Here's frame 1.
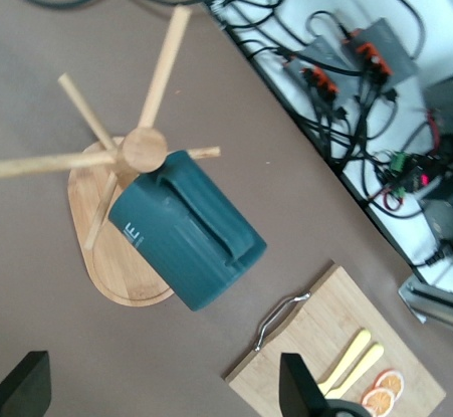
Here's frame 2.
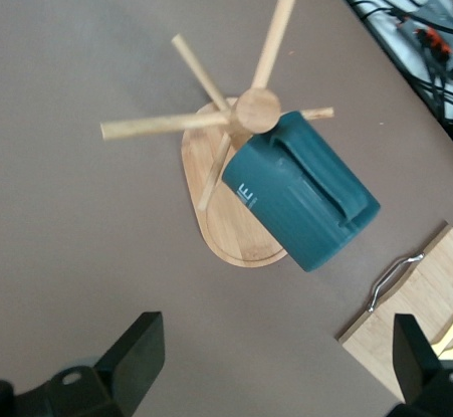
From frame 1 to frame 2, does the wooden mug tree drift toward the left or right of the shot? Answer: right
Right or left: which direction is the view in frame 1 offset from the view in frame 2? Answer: right
